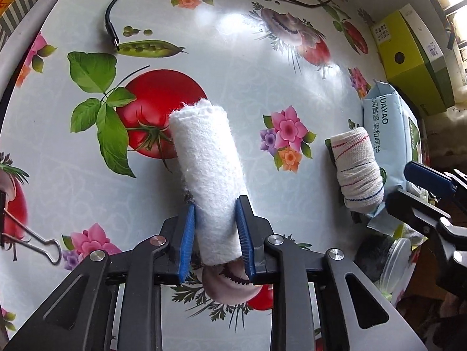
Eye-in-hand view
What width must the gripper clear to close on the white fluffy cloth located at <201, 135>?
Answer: 3.3 cm
